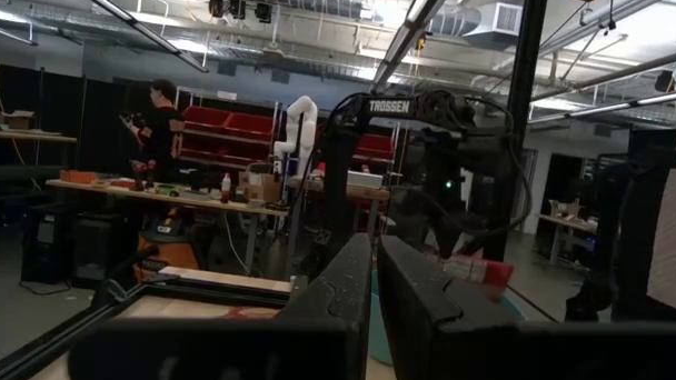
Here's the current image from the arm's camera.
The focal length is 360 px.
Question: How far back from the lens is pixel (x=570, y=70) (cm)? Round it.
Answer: Approximately 402 centimeters

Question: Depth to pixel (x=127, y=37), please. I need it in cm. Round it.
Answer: Approximately 481 centimeters

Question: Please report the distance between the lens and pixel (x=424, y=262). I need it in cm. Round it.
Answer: Approximately 8 centimeters

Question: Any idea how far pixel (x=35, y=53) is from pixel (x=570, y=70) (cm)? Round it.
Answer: Approximately 670 centimeters

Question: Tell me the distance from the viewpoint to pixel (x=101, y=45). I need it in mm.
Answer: Approximately 4937 millimeters

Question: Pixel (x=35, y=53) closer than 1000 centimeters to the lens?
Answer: Yes

